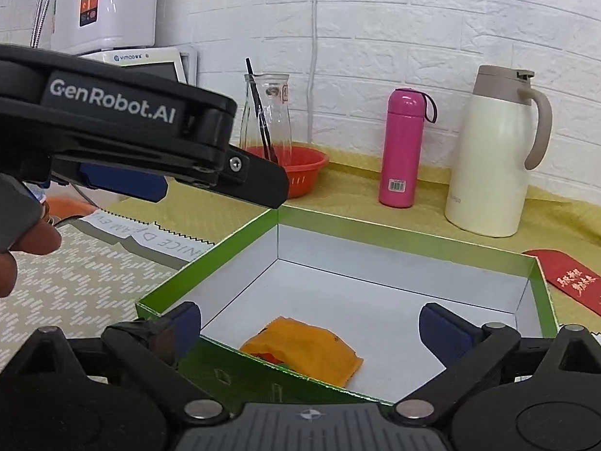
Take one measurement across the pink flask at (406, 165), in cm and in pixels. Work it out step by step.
Real span: about 19.9 cm
Edges: (402, 208), (414, 90)
Apparent span = sqrt((414 - 402)^2 + (208 - 90)^2) = 119 px
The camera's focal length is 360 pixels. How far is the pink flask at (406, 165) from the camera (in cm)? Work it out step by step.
Distance from the camera = focal length * real span / apparent span = 360 * 19.9 / 119 = 60.2 cm
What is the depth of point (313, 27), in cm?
63.3
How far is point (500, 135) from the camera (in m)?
0.465
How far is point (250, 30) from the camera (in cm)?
68.6
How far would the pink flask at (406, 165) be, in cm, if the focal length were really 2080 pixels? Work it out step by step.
Distance from the camera = focal length * real span / apparent span = 2080 * 19.9 / 119 = 347.8 cm
